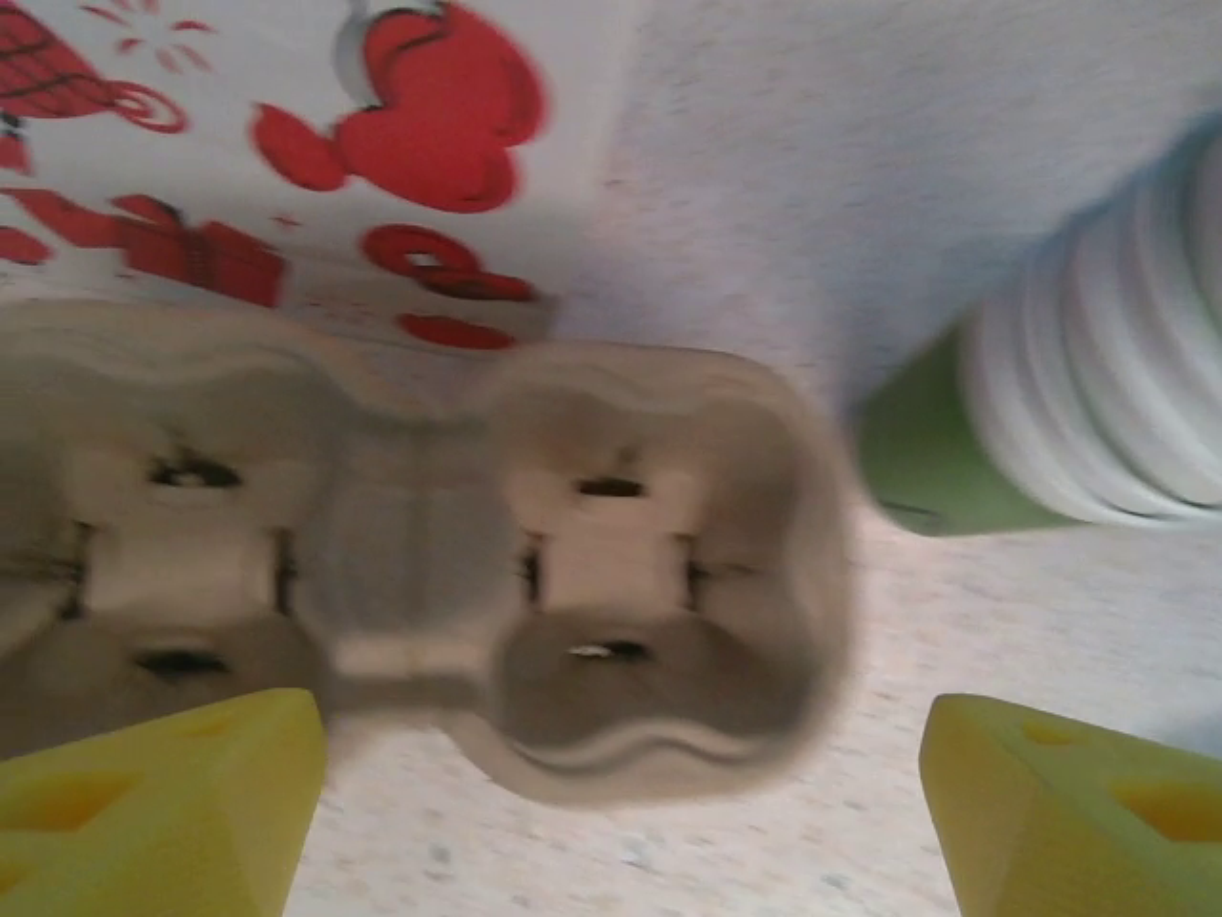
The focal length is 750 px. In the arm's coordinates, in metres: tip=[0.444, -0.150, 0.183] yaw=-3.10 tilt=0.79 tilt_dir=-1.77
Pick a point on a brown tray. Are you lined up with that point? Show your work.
Brown tray: pixel (611, 575)
Spot straight below the gripper: (537, 705)
Gap right in the picture ~ 0.022 m
Gap up in the picture ~ 0.034 m
Picture right, in the arm's axes = (cos(yaw), sin(yaw)) = (cos(-3.10), sin(-3.10)) = (-0.999, -0.042)
Picture up, in the arm's axes = (-sin(yaw), cos(yaw)) = (0.042, -0.999)
Move = gap right * picture right + gap up * picture up = 0.022 * (-0.999, -0.042) + 0.034 * (0.042, -0.999) = (-0.021, -0.035) m
Goal = tip + move = (0.444, -0.150) + (-0.021, -0.035) = (0.423, -0.185) m
Distance to move = sqrt((-0.021)**2 + (-0.035)**2) = 0.041 m
Lined up (within 0.02 m)? 0.041 >= 0.02, so no
